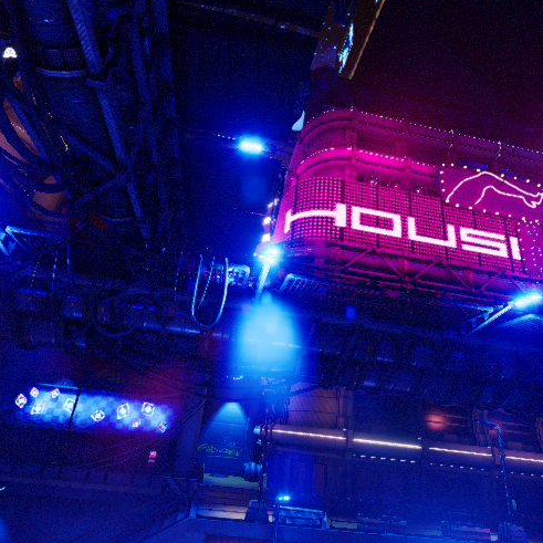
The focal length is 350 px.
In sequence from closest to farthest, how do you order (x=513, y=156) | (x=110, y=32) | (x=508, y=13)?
(x=110, y=32) → (x=513, y=156) → (x=508, y=13)

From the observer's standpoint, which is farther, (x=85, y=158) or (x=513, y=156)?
(x=513, y=156)

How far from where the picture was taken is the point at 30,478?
1903cm

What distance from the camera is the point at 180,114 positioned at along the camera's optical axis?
1318 cm

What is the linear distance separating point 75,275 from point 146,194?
3.40 m

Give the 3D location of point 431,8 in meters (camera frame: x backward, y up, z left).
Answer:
(-54.07, 38.25, -23.35)

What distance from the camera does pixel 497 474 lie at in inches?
889

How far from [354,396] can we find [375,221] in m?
13.3

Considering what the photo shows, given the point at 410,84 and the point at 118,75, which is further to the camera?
the point at 410,84

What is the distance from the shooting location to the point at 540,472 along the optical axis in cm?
2342

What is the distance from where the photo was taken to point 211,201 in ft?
60.5

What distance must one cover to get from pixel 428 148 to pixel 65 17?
35.2 meters

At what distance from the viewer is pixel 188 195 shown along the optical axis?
17574mm

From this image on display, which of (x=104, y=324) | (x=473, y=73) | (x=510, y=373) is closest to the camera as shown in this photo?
(x=104, y=324)

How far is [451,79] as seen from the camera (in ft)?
207

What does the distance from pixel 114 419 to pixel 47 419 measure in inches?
189

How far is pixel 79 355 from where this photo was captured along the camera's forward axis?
11924 millimetres

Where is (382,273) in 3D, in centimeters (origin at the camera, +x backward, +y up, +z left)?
(-2451, -22, -759)

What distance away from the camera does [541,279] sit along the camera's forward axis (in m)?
26.7

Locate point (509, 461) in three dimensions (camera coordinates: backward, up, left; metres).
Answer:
(-22.99, -12.61, -15.67)

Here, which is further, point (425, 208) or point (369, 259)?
point (425, 208)

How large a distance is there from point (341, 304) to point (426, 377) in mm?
4202

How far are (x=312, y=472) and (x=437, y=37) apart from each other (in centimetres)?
6468
